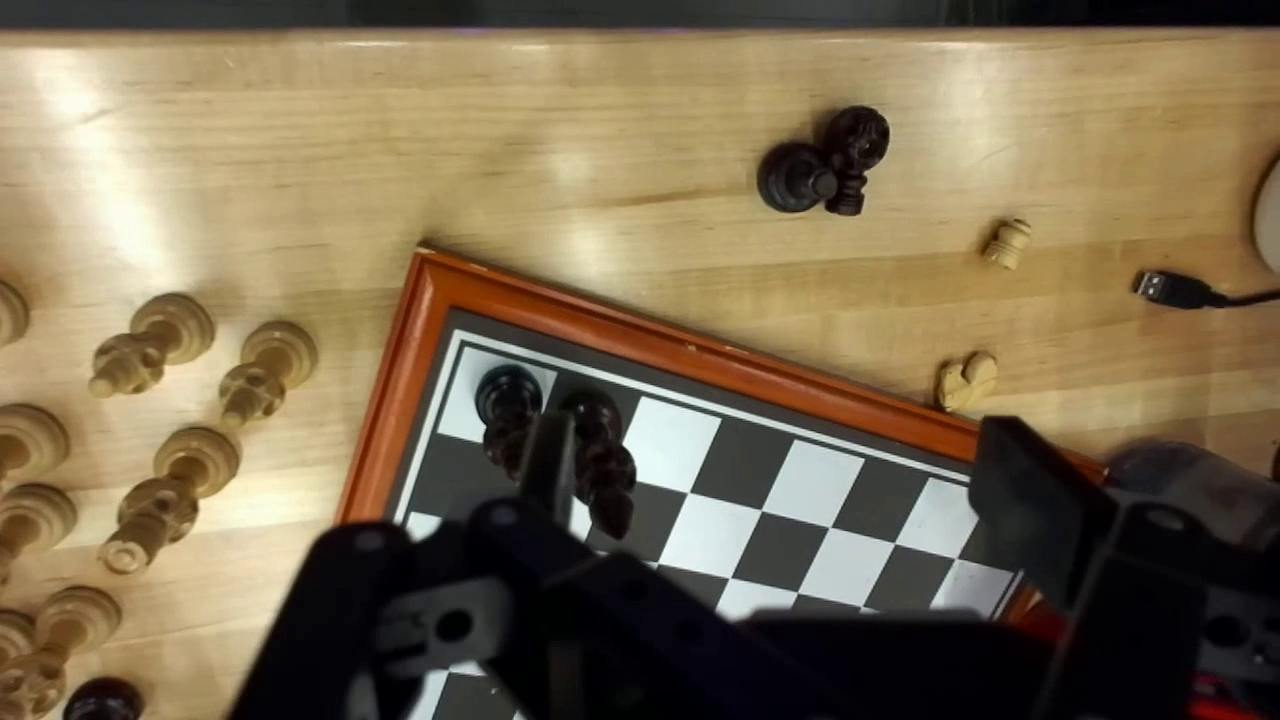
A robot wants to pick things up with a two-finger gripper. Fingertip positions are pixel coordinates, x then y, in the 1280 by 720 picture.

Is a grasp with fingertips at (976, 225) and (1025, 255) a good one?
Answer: Yes

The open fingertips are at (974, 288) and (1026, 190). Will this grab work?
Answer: Yes

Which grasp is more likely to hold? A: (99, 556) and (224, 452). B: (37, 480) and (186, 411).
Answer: A

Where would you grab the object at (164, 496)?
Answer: [[95, 478], [220, 541]]

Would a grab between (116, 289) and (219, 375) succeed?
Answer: No

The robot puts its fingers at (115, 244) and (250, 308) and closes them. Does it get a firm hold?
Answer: No

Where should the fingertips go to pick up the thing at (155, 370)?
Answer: [[92, 307], [190, 397]]

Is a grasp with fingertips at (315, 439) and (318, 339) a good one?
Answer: No

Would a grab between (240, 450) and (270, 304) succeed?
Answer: Yes

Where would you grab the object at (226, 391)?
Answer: [[254, 427], [270, 332]]

